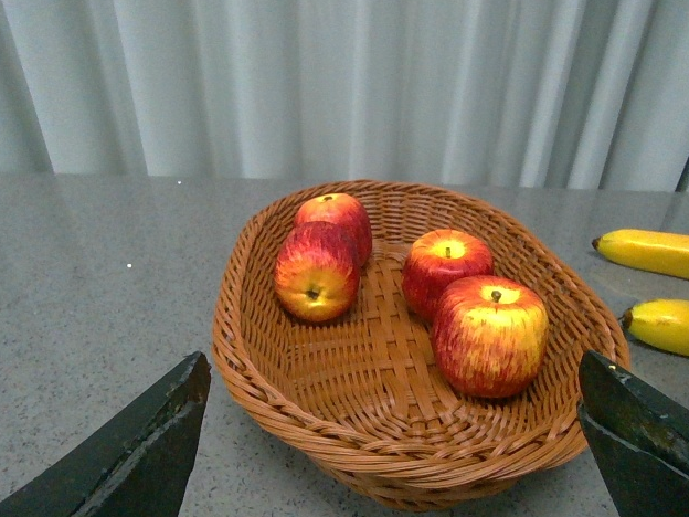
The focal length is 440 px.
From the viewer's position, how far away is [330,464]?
0.583 ft

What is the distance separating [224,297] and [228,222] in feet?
0.908

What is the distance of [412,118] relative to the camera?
657 mm

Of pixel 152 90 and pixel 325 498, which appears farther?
pixel 152 90

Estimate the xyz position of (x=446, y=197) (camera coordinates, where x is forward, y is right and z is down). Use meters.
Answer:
(0.439, 0.102, -0.061)

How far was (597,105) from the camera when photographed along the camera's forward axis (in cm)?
61.2

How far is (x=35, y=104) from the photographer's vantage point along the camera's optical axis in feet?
2.056

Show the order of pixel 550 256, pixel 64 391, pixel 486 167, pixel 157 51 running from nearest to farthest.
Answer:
pixel 64 391
pixel 550 256
pixel 157 51
pixel 486 167

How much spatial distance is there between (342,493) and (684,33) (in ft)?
2.246

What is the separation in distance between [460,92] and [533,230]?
8.77 inches

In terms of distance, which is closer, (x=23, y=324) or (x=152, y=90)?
(x=23, y=324)

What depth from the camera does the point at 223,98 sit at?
0.648 m

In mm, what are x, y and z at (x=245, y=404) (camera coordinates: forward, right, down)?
(200, -45, 67)

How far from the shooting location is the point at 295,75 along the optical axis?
0.633 meters

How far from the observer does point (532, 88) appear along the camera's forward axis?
621 mm

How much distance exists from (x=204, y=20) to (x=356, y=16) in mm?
207

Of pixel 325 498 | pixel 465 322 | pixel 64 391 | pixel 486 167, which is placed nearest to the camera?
pixel 325 498

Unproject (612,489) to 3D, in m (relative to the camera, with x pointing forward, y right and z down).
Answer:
(0.086, 0.054, 0.046)

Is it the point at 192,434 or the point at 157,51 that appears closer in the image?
the point at 192,434

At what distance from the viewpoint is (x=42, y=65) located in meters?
0.607

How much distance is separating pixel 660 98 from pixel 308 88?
0.490m

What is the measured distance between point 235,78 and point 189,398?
2.013ft

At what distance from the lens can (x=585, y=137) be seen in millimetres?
640
